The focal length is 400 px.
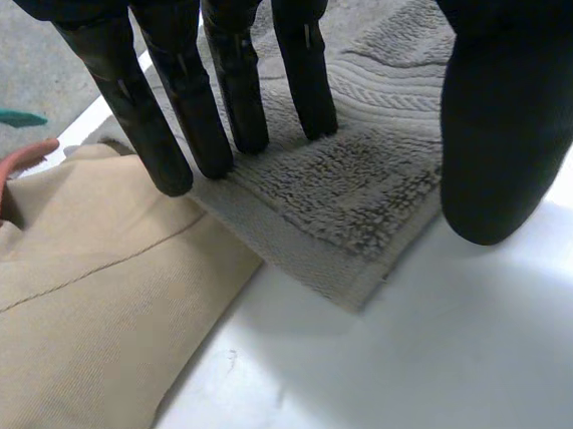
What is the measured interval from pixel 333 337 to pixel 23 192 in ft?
0.58

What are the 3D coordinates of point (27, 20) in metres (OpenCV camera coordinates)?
(-0.342, -0.257, 0.532)

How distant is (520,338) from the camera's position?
9.4 cm

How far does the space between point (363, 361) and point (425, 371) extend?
0.02m

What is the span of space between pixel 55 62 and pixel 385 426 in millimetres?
638

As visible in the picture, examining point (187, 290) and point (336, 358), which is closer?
point (336, 358)

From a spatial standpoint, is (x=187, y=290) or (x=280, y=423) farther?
(x=187, y=290)

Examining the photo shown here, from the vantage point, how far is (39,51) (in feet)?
1.79

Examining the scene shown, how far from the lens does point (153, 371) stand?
0.412 feet

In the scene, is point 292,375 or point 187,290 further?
point 187,290

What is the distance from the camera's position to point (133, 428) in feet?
0.39

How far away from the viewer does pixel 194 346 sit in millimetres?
131

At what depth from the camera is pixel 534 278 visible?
0.330 ft

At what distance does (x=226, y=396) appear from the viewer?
11.6 centimetres

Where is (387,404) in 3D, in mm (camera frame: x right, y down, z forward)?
(25, 47, 95)

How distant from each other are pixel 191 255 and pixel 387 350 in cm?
7.7

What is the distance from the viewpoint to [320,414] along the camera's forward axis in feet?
0.33
